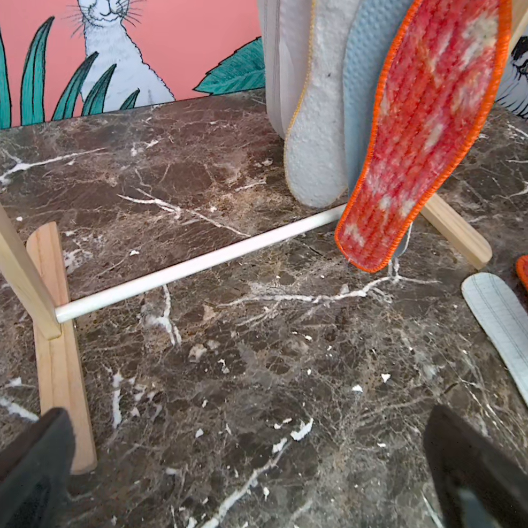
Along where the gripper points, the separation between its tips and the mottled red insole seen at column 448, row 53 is 7 in.
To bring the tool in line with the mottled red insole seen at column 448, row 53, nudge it right.
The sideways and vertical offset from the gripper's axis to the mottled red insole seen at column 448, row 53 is 5 in right and 3 in up.
